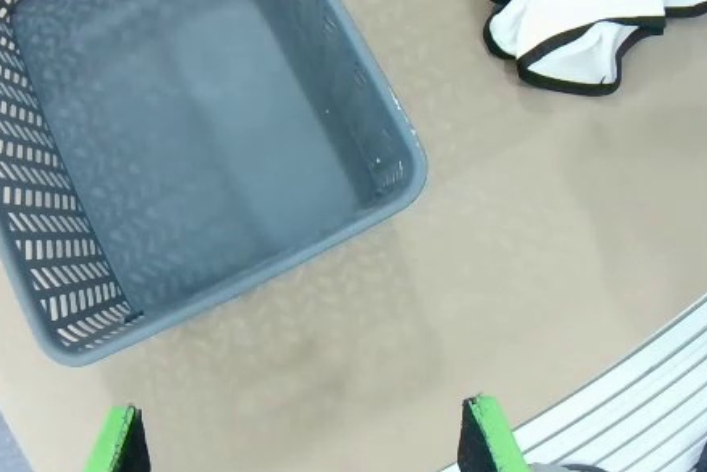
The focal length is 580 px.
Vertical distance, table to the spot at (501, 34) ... 1.6 cm
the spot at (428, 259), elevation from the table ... 0.0 cm
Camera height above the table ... 40.6 cm
